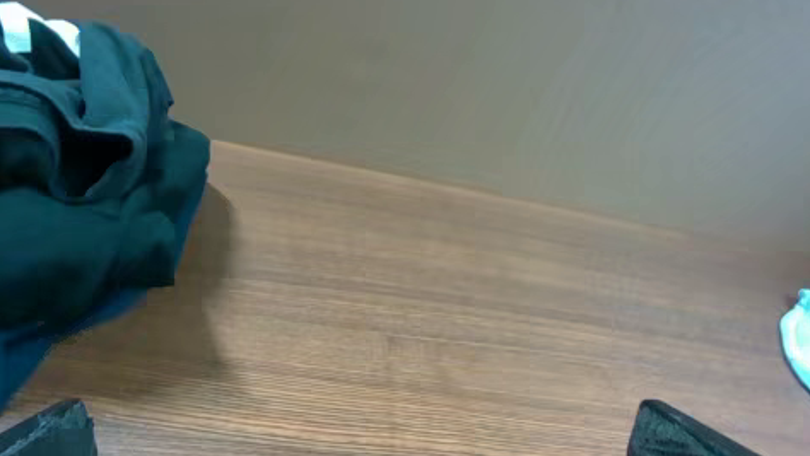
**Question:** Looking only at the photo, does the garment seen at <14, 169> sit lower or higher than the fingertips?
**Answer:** higher

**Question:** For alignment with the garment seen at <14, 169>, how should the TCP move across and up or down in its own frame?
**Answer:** 17.7 centimeters left, then 2.2 centimeters down

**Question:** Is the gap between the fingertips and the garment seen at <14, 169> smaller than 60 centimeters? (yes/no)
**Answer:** yes

